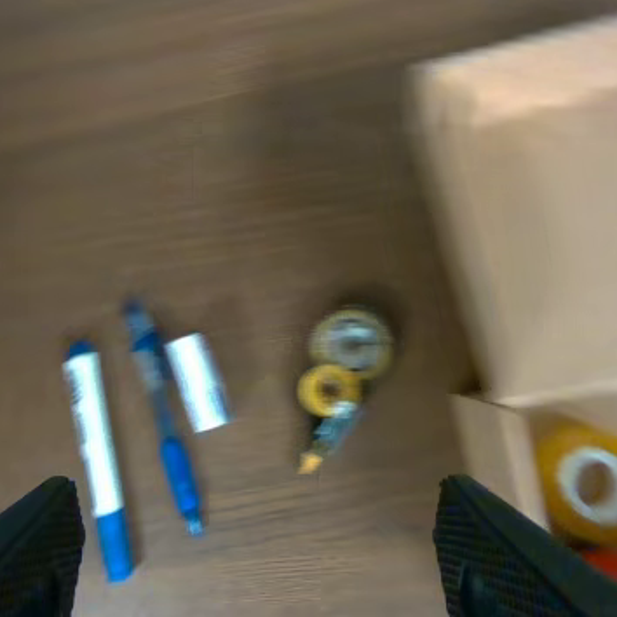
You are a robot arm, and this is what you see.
* **gripper advance needed to reach the white-and-blue marker at (81, 365) (inches):** 8.5
* **tool tip to the blue pen at (150, 356) along axis (inches):** 8.7
* **the yellow tape roll at (596, 471) forward distance from tips along the tool axis (inches):** 6.3
* **the yellow tape roll at (596, 471) left-right offset from the fingertips (inches):** 7.0 right
* **left or right from the fingertips to the white-and-blue marker at (81, 365):** left
* **the blue pen at (150, 356) lateral offset from the fingertips (inches):** 2.7 left
